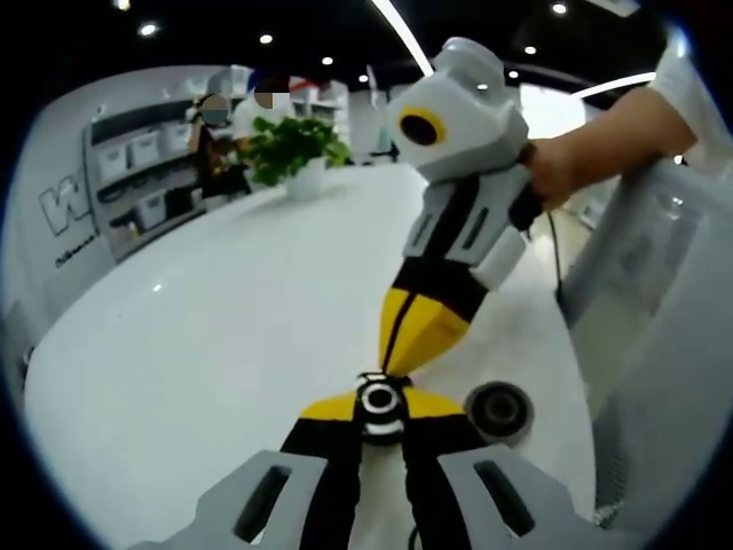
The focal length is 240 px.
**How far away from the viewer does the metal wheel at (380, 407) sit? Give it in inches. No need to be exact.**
5 in or so.

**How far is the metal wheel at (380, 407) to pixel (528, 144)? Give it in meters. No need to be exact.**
approx 0.18 m

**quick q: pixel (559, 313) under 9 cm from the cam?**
no

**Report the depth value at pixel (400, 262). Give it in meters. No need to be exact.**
0.29 m.

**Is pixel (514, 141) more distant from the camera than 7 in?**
no

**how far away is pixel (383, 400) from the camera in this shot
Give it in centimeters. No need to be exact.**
Roughly 12 cm.

